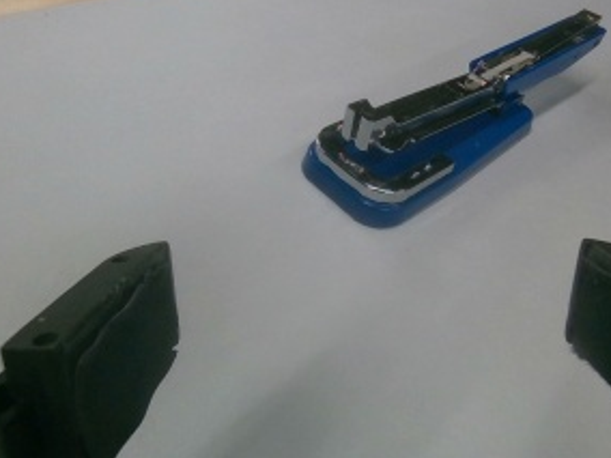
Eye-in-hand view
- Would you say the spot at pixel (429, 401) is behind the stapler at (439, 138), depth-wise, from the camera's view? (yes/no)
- no
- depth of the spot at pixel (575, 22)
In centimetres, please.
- 27.7 cm
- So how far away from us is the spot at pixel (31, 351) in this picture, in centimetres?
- 6.2 cm
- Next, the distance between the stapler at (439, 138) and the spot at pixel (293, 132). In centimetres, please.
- 7.4 cm
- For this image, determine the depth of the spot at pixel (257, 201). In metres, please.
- 0.207 m
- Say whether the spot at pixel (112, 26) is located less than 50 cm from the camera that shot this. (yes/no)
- yes
